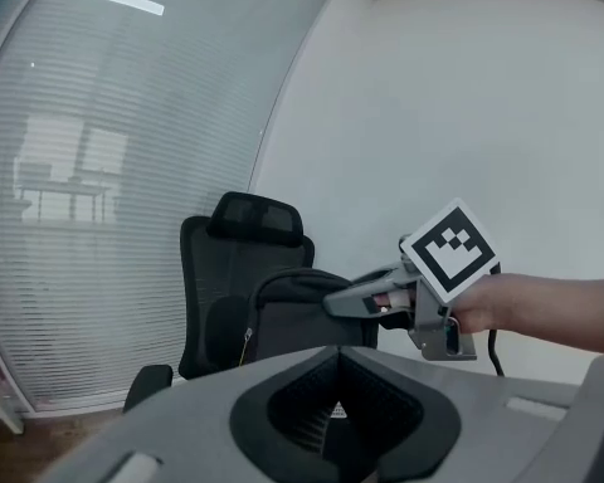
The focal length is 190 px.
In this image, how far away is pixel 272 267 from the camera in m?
0.754

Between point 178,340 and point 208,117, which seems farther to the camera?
point 178,340

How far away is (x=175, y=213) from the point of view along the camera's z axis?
64.7 cm

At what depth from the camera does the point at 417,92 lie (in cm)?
57.5

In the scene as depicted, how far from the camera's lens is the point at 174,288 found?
2.273 ft

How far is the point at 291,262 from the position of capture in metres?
0.793

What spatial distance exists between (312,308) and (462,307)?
17.1 cm

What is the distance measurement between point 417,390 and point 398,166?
0.740m

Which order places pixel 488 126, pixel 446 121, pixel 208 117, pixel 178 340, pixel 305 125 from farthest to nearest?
pixel 305 125
pixel 178 340
pixel 208 117
pixel 446 121
pixel 488 126

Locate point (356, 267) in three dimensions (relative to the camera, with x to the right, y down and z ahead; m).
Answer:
(0.217, 0.103, 0.730)

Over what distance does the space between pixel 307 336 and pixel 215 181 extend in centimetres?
69.8

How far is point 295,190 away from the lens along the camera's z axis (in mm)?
930

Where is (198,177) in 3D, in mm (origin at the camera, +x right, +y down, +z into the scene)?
(-386, -235, 669)

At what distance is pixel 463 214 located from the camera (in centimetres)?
11.6

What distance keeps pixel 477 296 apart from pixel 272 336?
23.2cm

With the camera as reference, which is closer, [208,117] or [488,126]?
[488,126]

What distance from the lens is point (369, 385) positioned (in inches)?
2.75

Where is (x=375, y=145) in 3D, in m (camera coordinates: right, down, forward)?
(0.285, -0.399, 0.693)

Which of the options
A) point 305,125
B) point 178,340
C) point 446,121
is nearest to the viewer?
point 446,121

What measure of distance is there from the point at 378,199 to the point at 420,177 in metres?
0.177

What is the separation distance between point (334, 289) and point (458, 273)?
146mm

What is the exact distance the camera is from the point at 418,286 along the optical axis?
0.460ft

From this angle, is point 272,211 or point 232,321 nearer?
point 232,321
